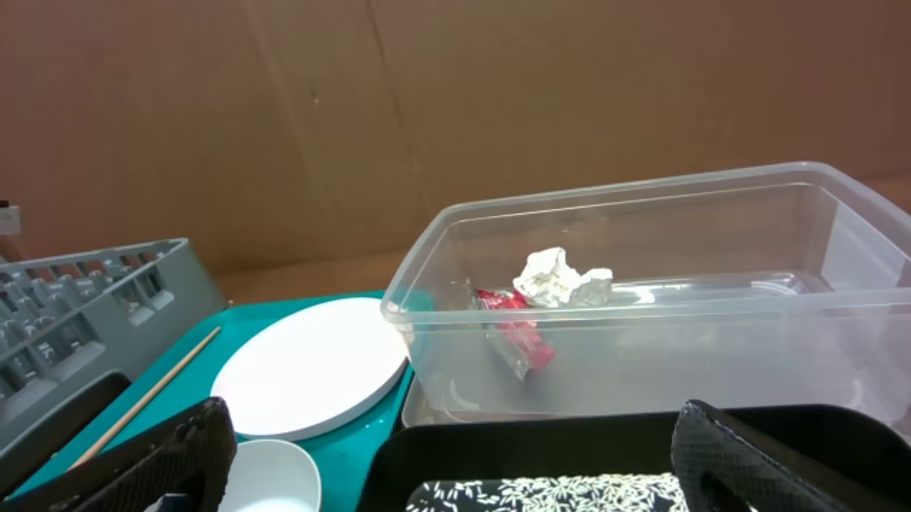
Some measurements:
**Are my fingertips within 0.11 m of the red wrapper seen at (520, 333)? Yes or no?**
no

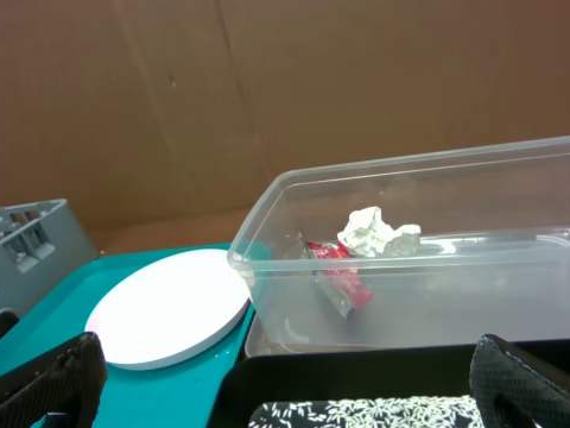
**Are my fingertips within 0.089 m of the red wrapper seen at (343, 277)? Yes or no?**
no

